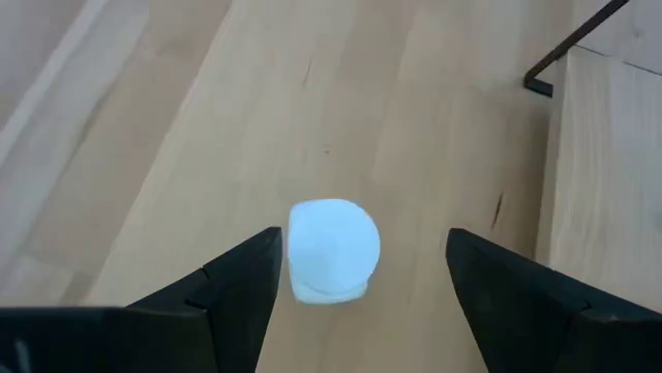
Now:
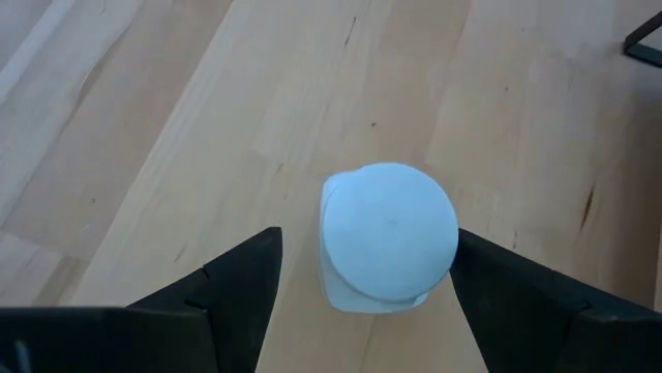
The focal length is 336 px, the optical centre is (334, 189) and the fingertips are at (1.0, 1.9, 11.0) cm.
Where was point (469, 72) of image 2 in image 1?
[403, 105]
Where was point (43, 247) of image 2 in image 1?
[56, 266]
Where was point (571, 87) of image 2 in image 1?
[484, 115]
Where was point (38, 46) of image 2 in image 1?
[41, 94]
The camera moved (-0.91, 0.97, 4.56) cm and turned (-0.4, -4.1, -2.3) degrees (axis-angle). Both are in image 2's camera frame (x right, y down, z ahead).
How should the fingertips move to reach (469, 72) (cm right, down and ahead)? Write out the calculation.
Match in image 1: (403, 105)
Lens distortion: small
Corrected for the turn = (403, 105) rotated by (0.4, 4.1, 2.3) degrees = (432, 104)
Shift in x = 432 − 469 = -37 px
Pixels from centre = 432 − 334 = 98 px
Depth = (focal length × move right − pixels from centre × move ahead) / shift = (336 × (-0.91) − 98 × 4.56) / (-37) = (-305.76 − 446.88) / (-37) = -752.64 / (-37) = 20.3 cm
Right of the camera = (x − centre x) × depth / focal length = (469 − 334) × 20.3 / 336 = 8.2 cm
Down from the camera = (y − centre y) × depth / focal length = (72 − 189) × 20.3 / 336 = -7.1 cm
Offset = (right, down, depth) − fingertips = (8.2, -7.1, 20.3) − (1.0, 1.9, 11.0) = (7.2, -9.0, 9.3) cm
Between the fingers? no
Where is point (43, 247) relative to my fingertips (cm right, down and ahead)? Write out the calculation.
Match in image 1: (56, 266)
Lens distortion: small
Corrected for the turn = (56, 266) rotated by (0.4, 4.1, 2.3) degrees = (92, 249)
Shift in x = 92 − 43 = 49 px
Pixels from centre = 92 − 334 = -242 px
Depth = (focal length × move right − pixels from centre × move ahead) / shift = (336 × (-0.91) − (-242) × 4.56) / 49 = (-305.76 − (-1103.52)) / 49 = 797.76 / 49 = 16.3 cm
Right of the camera ≈ -14.3 cm
Down from the camera ≈ 2.8 cm
Offset = (right, down, depth) − fingertips = (-14.3, 2.8, 16.3) − (1.0, 1.9, 11.0) = (-15.3, 0.9, 5.3) cm
Between the fingers? no
